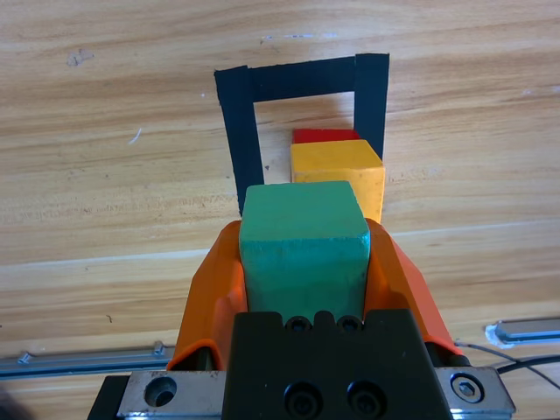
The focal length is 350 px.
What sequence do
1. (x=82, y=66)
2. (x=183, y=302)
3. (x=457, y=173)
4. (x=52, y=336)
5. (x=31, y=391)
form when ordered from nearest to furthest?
(x=82, y=66) < (x=457, y=173) < (x=183, y=302) < (x=52, y=336) < (x=31, y=391)

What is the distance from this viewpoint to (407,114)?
0.713 ft

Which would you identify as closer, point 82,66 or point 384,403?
point 384,403

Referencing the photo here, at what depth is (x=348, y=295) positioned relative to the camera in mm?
117

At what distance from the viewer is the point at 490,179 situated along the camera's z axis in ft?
0.796

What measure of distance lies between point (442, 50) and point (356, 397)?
202 mm

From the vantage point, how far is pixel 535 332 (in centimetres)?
31.1

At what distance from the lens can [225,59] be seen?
0.199m

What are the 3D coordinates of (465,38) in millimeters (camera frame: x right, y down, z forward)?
(107, -99, 194)

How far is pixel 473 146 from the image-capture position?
0.229m

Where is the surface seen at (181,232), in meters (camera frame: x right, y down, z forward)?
(-0.075, 0.015, 0.264)

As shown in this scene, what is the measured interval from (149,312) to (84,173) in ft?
0.460

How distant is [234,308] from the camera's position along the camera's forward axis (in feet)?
0.331

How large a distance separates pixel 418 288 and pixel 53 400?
453 millimetres

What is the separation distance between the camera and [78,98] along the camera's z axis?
21.0 cm

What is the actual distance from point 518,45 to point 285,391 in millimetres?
231

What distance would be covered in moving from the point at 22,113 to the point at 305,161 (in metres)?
0.186

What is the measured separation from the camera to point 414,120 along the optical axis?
0.219 metres

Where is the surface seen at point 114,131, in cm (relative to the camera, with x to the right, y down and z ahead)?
(-10.7, -5.2, 22.1)

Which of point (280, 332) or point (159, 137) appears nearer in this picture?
point (280, 332)

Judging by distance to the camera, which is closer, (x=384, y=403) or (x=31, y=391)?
(x=384, y=403)

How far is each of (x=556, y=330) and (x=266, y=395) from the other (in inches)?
14.38

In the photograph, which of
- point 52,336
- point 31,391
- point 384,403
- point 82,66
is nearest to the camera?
point 384,403
